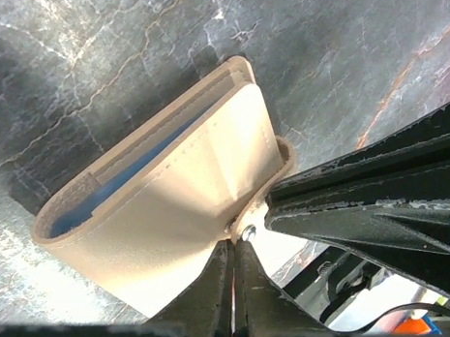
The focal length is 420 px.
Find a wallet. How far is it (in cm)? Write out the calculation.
Location: (132, 224)
Endpoints: (83, 273), (267, 112)
Apparent size = √((267 - 83)² + (273 - 112)²) = 244 px
Real size ≈ 7.1 cm
Depth = focal length · real size / apparent size = 420 · 7.1 / 244 = 12.2 cm
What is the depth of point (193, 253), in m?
0.140
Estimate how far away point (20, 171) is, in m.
0.105
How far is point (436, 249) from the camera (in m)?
0.145
